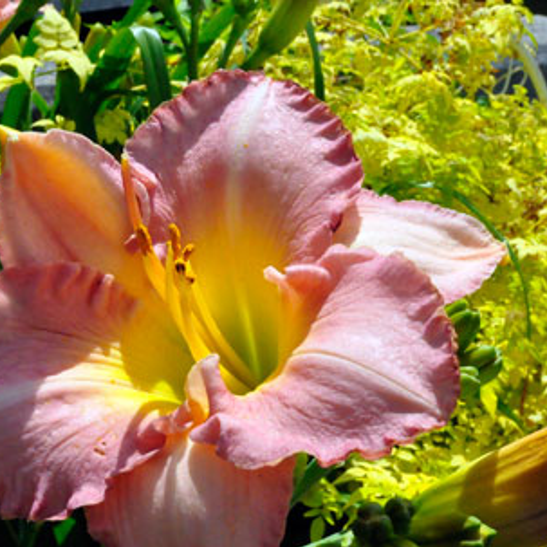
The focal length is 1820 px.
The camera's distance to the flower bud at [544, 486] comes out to 42.9 cm.
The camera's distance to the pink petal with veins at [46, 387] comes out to 42.4 cm.
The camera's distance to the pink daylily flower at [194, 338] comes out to 45.2 cm.
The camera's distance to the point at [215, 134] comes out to 46.2 cm.
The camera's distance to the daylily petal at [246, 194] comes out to 46.1 cm.
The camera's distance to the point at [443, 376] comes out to 40.6 cm.
